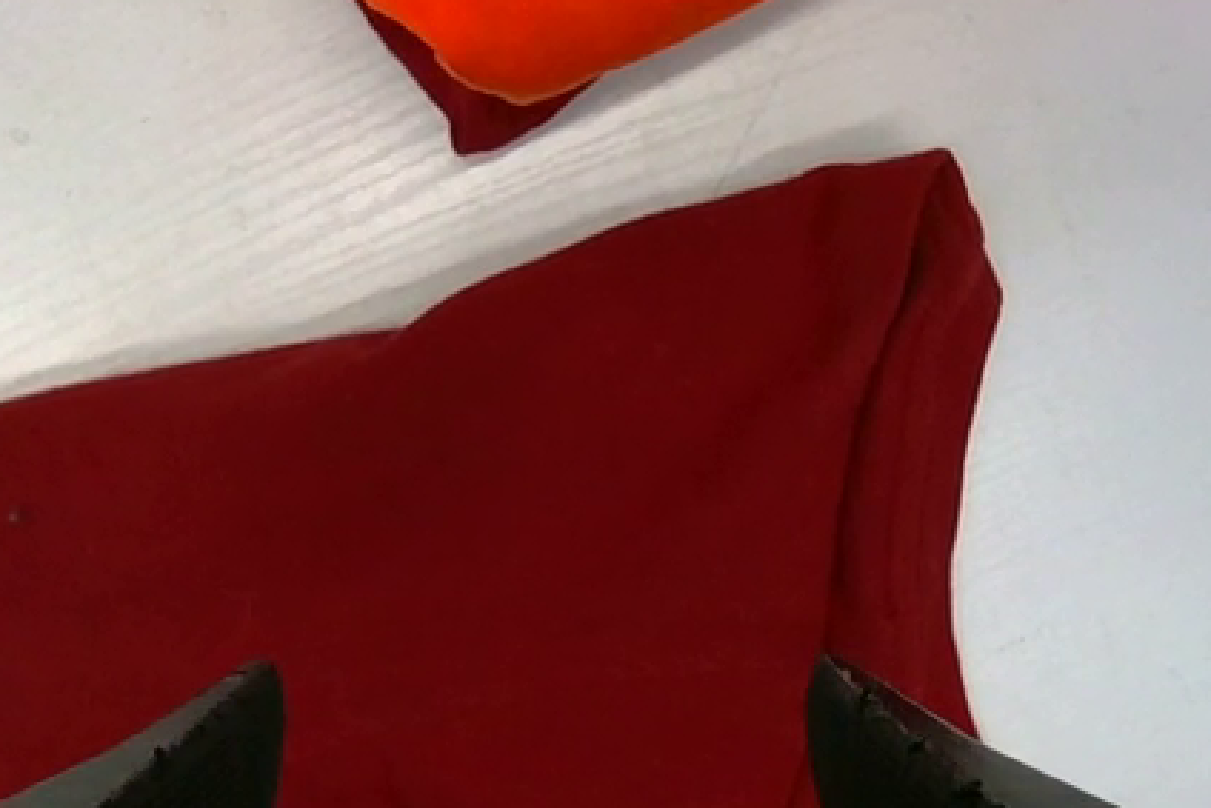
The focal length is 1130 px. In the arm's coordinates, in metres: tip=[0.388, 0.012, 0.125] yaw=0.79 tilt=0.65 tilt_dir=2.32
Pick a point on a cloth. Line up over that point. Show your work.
Cloth: pixel (544, 535)
Spot straight below the gripper: (536, 495)
Error right in the picture ≈ 0.002 m
Error up in the picture ≈ -0.009 m
Picture right, in the arm's axes = (cos(yaw), sin(yaw)) = (cos(0.79), sin(0.79)) = (0.704, 0.710)
Picture up, in the arm's axes = (-sin(yaw), cos(yaw)) = (-0.710, 0.704)
Move = error right × picture right + error up × picture up = 0.002 × (0.704, 0.710) + (-0.009) × (-0.710, 0.704) = (0.008, -0.005) m
New position = tip + move = (0.388, 0.012) + (0.008, -0.005) = (0.396, 0.007) m
Distance to move = √(0.008² + (-0.005)²) = 0.009 m
Lined up before the move (within 0.02 m)? 0.009 < 0.02, so yes
